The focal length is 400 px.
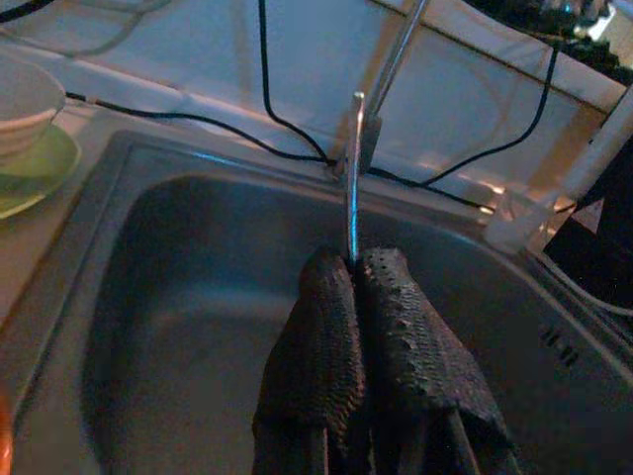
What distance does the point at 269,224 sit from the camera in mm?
450

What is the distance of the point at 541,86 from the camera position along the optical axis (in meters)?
0.529

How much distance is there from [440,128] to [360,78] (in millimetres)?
150

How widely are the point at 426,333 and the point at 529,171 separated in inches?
25.56

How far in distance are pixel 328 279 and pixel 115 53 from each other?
441mm

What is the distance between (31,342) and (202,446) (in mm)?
214

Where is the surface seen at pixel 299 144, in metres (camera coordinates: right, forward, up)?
(-0.021, 0.497, 0.121)

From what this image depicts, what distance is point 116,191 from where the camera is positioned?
0.313m

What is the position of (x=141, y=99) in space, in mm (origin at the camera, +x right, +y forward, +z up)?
(-189, 431, 155)

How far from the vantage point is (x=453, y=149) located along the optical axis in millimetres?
577

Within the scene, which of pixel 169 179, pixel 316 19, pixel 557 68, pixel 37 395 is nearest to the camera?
pixel 37 395

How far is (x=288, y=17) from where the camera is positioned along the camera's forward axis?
1.359 ft

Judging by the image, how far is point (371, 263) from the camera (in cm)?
8.8

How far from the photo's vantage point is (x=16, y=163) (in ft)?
0.835

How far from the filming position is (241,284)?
1.562 feet

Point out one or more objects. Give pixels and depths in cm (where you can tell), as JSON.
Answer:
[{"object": "fork", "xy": [354, 178]}, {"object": "sink", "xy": [178, 326], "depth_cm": 42.8}]

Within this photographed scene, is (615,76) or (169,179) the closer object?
(169,179)

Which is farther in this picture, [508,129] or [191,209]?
[508,129]
